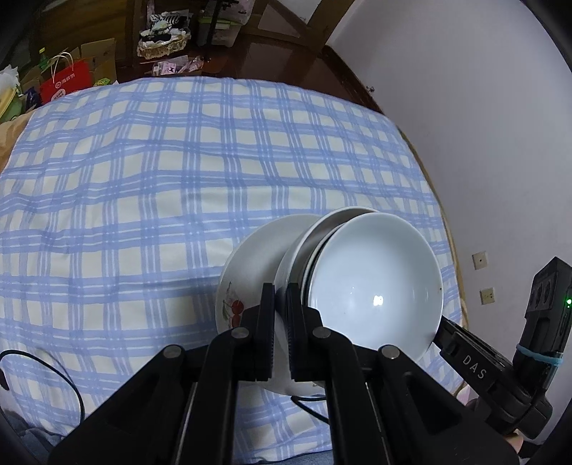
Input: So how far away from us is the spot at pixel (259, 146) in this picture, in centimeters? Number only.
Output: 28.8
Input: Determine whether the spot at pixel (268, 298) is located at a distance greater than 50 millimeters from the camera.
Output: Yes
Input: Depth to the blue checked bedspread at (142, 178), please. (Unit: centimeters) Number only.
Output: 20.7
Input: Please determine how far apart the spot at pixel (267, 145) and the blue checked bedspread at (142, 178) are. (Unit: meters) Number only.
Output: 0.172
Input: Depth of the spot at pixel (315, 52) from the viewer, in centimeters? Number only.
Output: 150.9
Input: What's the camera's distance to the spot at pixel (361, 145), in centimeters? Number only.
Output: 36.5
